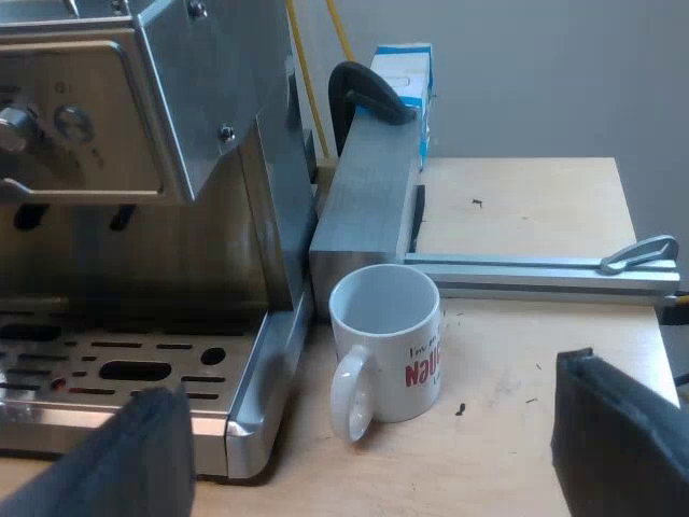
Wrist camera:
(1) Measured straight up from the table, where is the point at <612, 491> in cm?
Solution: 31.6
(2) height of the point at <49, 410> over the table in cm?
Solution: 5.4
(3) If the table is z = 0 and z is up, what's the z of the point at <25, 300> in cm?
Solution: 6.1
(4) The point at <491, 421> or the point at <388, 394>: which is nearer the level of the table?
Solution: point at <491, 421>
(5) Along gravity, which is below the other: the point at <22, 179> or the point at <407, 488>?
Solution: point at <407, 488>
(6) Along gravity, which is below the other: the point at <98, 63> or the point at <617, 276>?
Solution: point at <617, 276>
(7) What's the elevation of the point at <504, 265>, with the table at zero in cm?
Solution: 2.6
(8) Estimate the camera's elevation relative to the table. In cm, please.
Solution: 40.0
